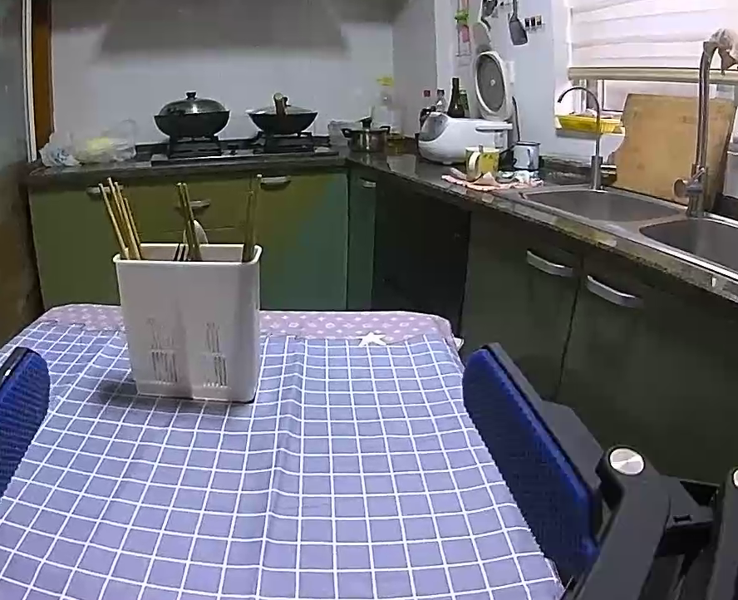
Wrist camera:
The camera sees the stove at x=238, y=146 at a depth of 2.0m.
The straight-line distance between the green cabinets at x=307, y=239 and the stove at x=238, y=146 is 0.5m.
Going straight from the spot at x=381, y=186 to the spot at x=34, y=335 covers 1.3m.
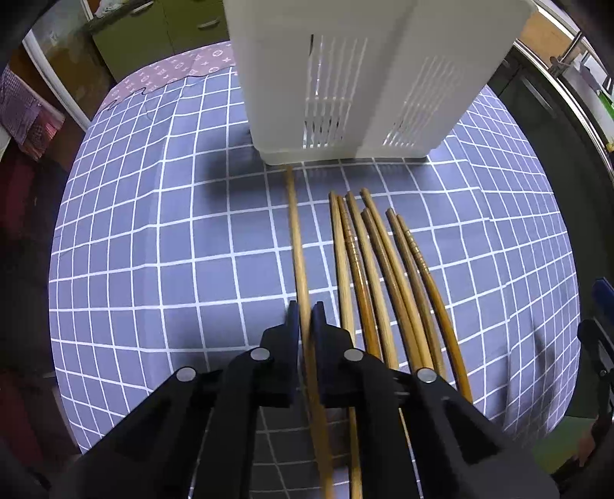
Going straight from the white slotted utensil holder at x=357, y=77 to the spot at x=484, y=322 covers 0.2m.
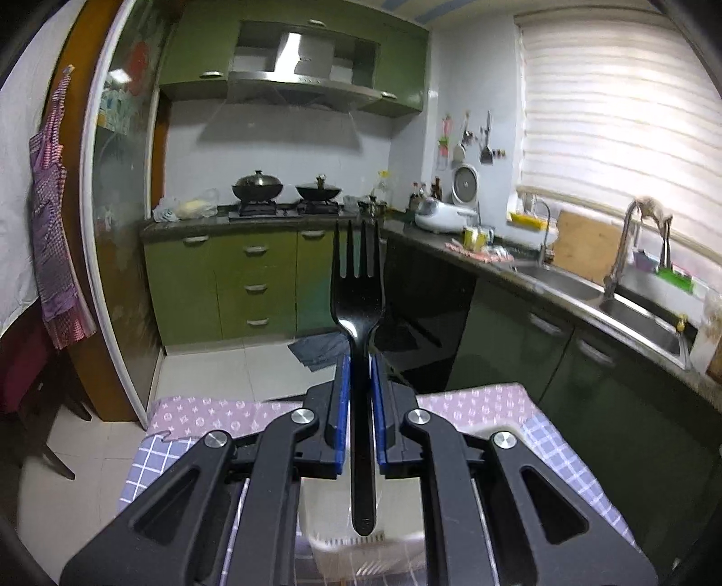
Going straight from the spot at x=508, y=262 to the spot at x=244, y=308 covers 1.4m.
